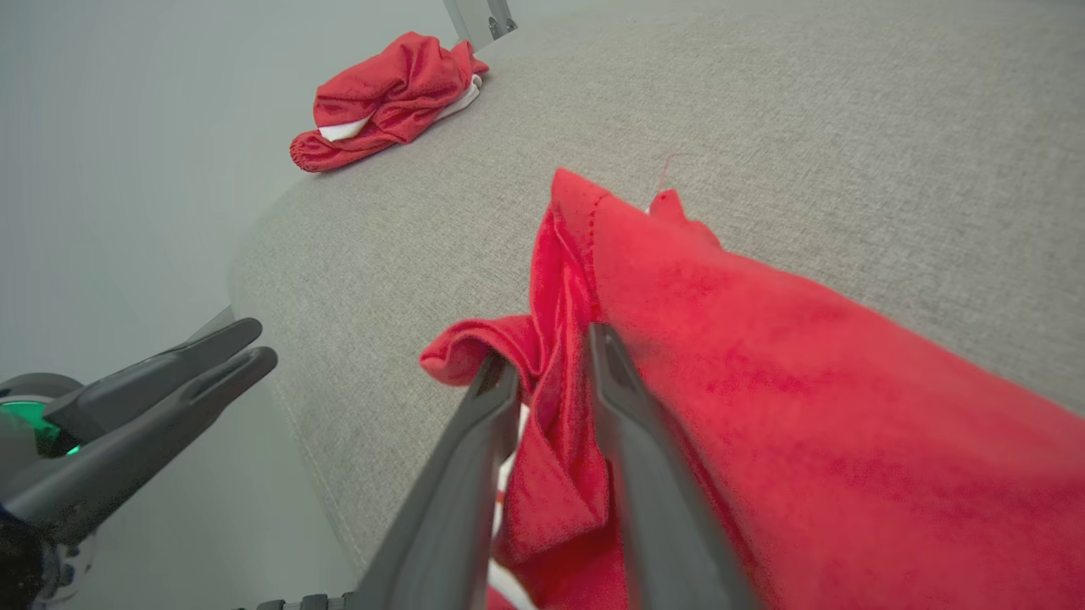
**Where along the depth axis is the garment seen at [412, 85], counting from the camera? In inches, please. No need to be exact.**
approx. 13 inches

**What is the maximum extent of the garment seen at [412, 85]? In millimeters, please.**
approx. 192 millimeters

